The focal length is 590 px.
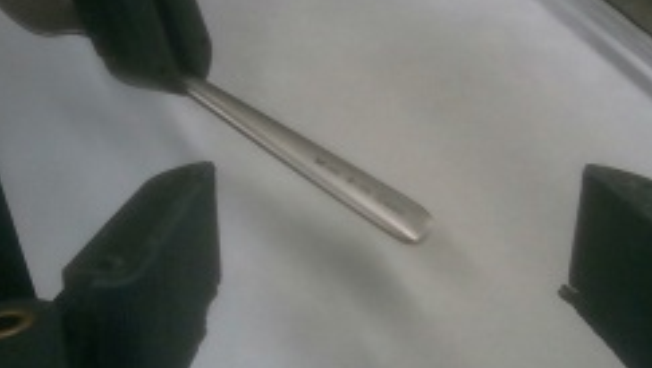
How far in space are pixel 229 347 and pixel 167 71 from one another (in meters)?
0.083

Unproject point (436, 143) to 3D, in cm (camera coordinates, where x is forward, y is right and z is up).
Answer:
(21.3, 4.0, 1.5)

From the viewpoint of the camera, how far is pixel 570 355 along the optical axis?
0.566ft

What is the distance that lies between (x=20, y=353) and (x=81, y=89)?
0.609ft

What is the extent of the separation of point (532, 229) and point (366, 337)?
0.067m

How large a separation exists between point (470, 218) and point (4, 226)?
193mm

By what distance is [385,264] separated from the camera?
188 millimetres

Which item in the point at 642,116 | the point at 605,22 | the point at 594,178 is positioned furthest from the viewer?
the point at 605,22

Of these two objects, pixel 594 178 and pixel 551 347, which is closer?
pixel 594 178

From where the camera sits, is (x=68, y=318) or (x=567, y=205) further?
(x=567, y=205)

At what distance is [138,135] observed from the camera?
0.704 ft

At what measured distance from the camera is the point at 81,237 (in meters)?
0.193

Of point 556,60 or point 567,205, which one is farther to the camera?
point 556,60

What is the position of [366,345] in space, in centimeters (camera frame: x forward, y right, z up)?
(17.5, 1.2, -4.8)

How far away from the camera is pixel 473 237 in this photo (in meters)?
0.193

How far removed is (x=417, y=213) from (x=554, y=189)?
0.236ft

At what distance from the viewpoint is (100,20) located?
0.162 meters

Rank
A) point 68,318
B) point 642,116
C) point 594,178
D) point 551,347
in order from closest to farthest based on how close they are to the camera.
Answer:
point 68,318, point 594,178, point 551,347, point 642,116

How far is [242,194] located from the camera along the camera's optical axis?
20.1 centimetres

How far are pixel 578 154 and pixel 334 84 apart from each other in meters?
0.095

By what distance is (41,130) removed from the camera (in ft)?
0.709

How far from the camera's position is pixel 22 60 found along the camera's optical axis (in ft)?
0.769

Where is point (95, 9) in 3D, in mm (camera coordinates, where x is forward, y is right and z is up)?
(159, -63, 48)
